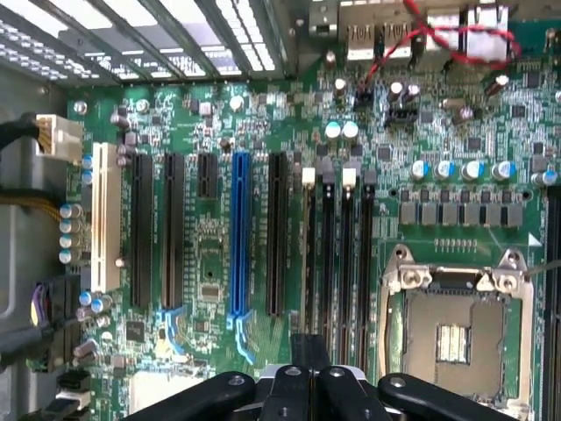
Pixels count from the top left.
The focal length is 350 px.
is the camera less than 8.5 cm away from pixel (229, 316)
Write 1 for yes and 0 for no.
0

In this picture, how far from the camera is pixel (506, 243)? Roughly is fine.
~18 cm

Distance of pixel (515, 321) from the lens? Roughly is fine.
~18 cm

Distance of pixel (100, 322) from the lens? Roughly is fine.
~21 cm

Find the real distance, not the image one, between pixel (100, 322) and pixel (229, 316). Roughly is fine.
~9 cm

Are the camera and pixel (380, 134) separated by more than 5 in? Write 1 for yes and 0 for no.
1

